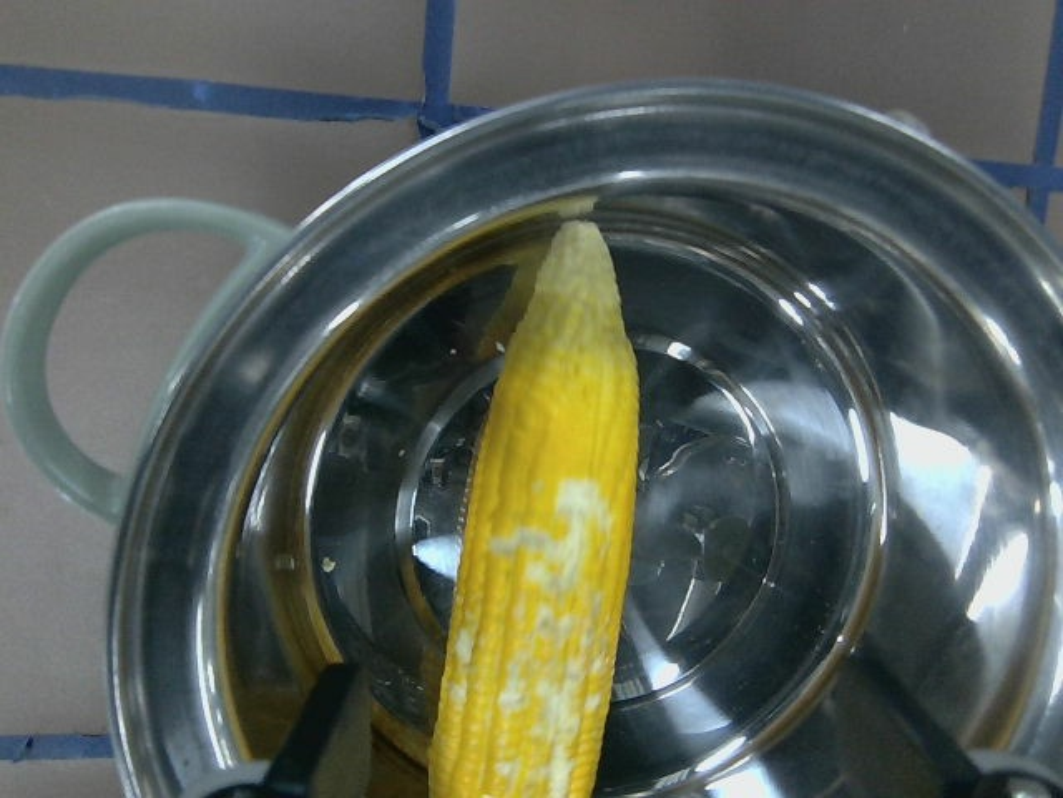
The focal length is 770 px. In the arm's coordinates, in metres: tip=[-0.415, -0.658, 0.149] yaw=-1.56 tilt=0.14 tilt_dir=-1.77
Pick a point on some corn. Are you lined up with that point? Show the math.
Corn: at (525, 685)
Spot straight below the gripper: (556, 586)
Error right in the image ≈ -0.008 m
Error up in the image ≈ -0.029 m
Image right, in the arm's axes = (cos(yaw), sin(yaw)) = (cos(-1.56), sin(-1.56)) = (0.011, -1.000)
Image up, in the arm's axes = (-sin(yaw), cos(yaw)) = (1.000, 0.011)
Move = error right · image right + error up · image up = -0.008 · (0.011, -1.000) + (-0.029) · (1.000, 0.011) = (-0.029, 0.008) m
Goal = tip + move = (-0.415, -0.658) + (-0.029, 0.008) = (-0.444, -0.650) m
Length of the move = √((-0.029)² + 0.008²) = 0.030 m
Lined up (within 0.02 m)? 0.030 ≥ 0.02, so no
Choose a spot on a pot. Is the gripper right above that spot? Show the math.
Pot: at (784, 522)
Spot straight below the gripper: (556, 586)
Error right in the image ≈ 0.093 m
Error up in the image ≈ -0.003 m
Image right, in the arm's axes = (cos(yaw), sin(yaw)) = (cos(-1.56), sin(-1.56)) = (0.011, -1.000)
Image up, in the arm's axes = (-sin(yaw), cos(yaw)) = (1.000, 0.011)
Move = error right · image right + error up · image up = 0.093 · (0.011, -1.000) + (-0.003) · (1.000, 0.011) = (-0.002, -0.093) m
Goal = tip + move = (-0.415, -0.658) + (-0.002, -0.093) = (-0.417, -0.751) m
Length of the move = √((-0.002)² + (-0.093)²) = 0.093 m
Lined up (within 0.02 m)? 0.093 ≥ 0.02, so no
